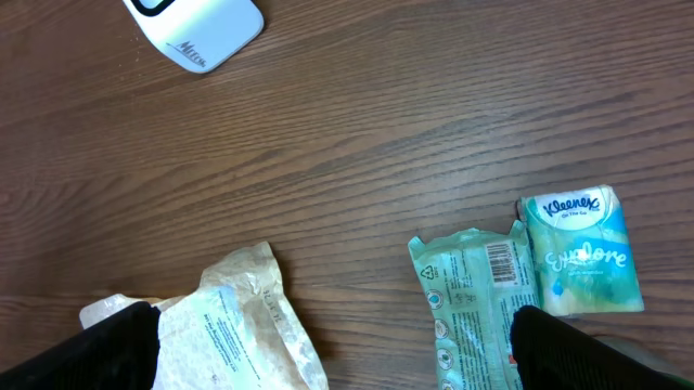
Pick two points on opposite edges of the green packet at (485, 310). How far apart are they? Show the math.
Actual span ≈ 6.4 cm
Edge pixels: (435, 318), (537, 302)
Span in pixels = sqrt((537 - 435)^2 + (318 - 302)^2) = 103 px
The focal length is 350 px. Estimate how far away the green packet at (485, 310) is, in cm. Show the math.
Distance = focal length * actual span / span in pixels = 350 * 6.4 / 103 = 21.7 cm
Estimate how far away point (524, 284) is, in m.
0.22
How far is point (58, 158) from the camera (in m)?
0.40
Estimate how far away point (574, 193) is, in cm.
21.3
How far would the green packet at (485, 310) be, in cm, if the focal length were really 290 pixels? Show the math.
Distance = focal length * actual span / span in pixels = 290 * 6.4 / 103 = 18.0 cm
